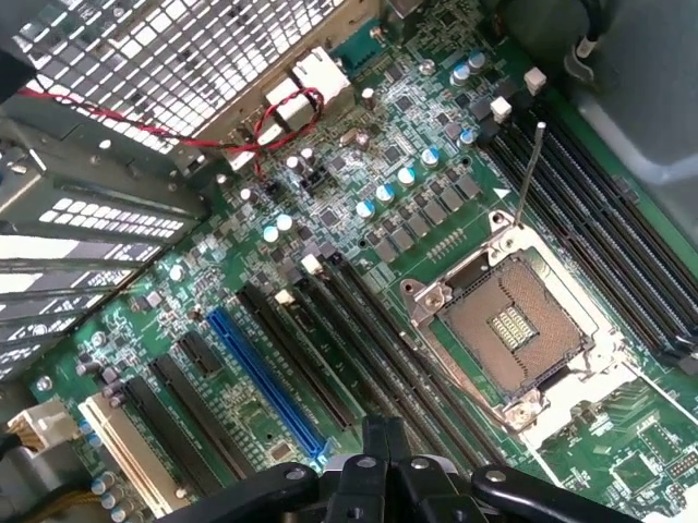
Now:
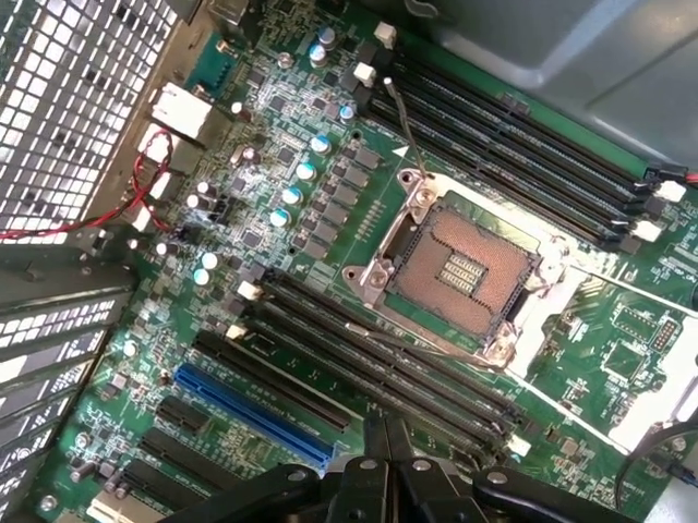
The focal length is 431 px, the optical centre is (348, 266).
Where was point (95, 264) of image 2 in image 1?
[180, 183]
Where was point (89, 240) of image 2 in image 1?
[187, 160]
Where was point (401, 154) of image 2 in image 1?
[501, 195]
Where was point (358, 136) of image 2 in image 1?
[466, 163]
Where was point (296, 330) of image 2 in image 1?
[337, 318]
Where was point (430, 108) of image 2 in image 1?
[544, 163]
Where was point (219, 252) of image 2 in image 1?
[295, 218]
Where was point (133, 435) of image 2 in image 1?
[145, 353]
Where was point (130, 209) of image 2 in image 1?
[234, 147]
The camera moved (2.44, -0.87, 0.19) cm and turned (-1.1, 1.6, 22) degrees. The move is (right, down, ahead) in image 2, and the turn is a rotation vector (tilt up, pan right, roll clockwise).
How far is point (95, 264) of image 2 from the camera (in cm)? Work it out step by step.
Match in image 1: (180, 183)
Lens distortion: small
Without the rotation = (180, 183) rotated by (1.1, -1.6, -22) degrees = (145, 246)
Shift in x = 145 - 95 = 50 px
Pixels from centre = 145 - 348 = -203 px
Depth = (focal length * move right - pixels from centre * move ahead) / shift = (431 * 2.44 - (-203) * 0.19) / 50 = (1051.64 - (-38.57)) / 50 = 1090.21 / 50 = 21.8 cm
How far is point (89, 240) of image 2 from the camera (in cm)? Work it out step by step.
Match in image 1: (187, 160)
Lens distortion: small
Without the rotation = (187, 160) rotated by (1.1, -1.6, -22) degrees = (143, 222)
Shift in x = 143 - 89 = 54 px
Pixels from centre = 143 - 348 = -205 px
Depth = (focal length * move right - pixels from centre * move ahead) / shift = (431 * 2.44 - (-205) * 0.19) / 54 = (1051.64 - (-38.95)) / 54 = 1090.59 / 54 = 20.2 cm
